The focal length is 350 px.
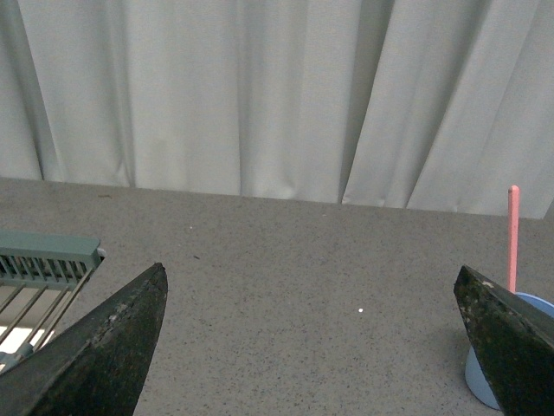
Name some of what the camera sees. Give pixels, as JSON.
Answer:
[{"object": "cup", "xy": [485, 381]}, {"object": "grey-green wire rack", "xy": [39, 269]}]

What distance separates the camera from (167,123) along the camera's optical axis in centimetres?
60.3

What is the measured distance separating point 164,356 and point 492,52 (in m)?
0.605

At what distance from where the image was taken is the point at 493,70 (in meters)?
0.517

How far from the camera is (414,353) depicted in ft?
1.315

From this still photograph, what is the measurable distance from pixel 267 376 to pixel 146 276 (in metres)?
0.319

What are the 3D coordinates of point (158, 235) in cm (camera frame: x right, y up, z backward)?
(-18.8, -3.5, -55.2)

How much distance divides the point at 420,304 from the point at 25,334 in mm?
506

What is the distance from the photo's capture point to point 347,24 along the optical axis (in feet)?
1.655

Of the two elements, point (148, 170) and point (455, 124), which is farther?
point (148, 170)

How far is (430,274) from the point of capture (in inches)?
20.22

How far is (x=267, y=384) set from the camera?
358 mm

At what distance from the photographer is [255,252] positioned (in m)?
0.529

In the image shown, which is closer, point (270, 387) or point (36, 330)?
point (270, 387)

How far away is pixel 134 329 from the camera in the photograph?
8.0 centimetres

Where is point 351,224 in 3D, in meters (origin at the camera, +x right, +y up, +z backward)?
(0.133, -0.019, -0.607)

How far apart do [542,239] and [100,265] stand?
0.733m

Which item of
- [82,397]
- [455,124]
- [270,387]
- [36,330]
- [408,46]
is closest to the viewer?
[82,397]
